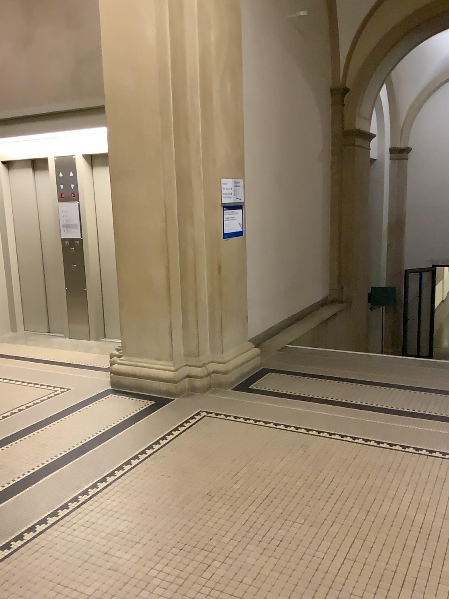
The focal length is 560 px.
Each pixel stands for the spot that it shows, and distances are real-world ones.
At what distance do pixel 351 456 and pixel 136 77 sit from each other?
127 inches

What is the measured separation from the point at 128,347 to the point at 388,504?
267cm

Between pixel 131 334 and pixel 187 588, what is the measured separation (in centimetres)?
276

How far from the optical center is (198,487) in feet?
10.5

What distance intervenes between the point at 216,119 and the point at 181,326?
5.86 ft

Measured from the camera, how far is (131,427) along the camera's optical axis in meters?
4.10

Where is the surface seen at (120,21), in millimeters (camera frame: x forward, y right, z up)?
(4325, -795, 2131)

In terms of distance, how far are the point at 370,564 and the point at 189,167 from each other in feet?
10.8

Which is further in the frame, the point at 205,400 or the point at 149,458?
the point at 205,400

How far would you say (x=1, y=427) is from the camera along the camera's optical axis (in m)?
4.11

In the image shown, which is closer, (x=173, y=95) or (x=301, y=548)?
(x=301, y=548)

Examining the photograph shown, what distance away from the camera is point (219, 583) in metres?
2.39

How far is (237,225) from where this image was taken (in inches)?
196

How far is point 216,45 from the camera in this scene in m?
4.70

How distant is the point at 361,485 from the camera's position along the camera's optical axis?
10.4 ft

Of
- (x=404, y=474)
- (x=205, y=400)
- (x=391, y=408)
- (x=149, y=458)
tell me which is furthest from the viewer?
(x=205, y=400)

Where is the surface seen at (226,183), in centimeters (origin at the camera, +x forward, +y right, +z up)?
(488, 2, 100)

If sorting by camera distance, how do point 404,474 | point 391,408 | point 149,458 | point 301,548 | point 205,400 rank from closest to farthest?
point 301,548, point 404,474, point 149,458, point 391,408, point 205,400

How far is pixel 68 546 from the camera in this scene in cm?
267

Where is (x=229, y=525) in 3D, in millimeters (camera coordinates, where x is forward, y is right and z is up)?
(2822, 25, -1132)

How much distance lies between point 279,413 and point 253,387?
59cm

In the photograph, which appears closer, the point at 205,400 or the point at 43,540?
the point at 43,540

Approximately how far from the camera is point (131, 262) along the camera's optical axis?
186 inches
